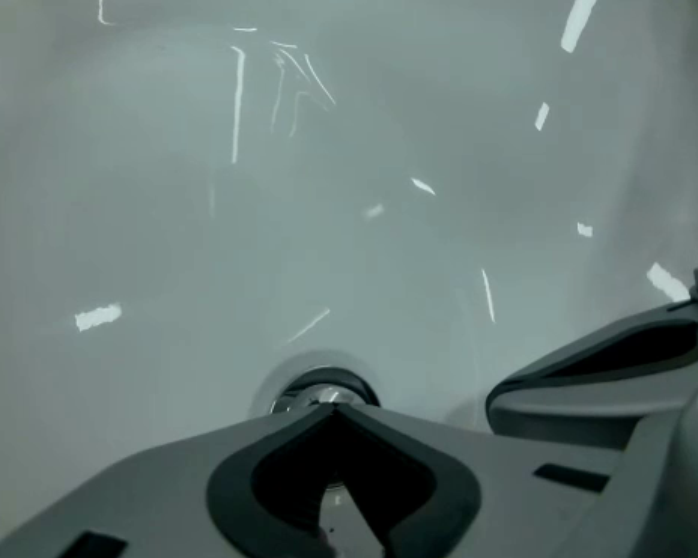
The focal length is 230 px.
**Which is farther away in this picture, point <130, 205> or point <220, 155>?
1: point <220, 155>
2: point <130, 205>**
1: point <220, 155>

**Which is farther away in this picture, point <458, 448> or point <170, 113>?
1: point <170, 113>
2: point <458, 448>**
1: point <170, 113>

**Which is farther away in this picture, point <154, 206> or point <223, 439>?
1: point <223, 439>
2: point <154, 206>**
2: point <154, 206>

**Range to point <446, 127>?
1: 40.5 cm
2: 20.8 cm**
2: 20.8 cm

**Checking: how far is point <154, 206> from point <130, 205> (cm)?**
2.0 cm

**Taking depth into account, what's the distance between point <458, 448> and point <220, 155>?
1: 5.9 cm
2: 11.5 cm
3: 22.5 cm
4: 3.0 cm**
3: 22.5 cm

